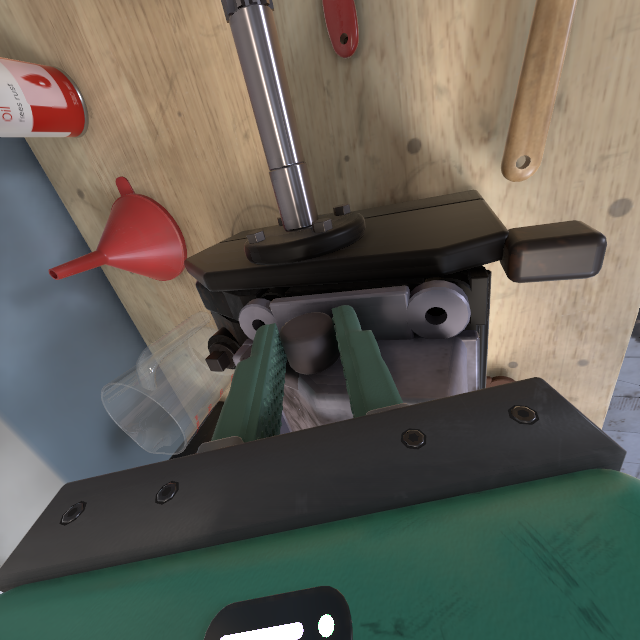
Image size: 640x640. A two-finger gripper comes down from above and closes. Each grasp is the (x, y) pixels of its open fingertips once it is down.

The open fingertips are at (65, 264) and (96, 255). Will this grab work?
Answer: Yes

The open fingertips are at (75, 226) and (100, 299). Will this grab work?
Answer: Yes

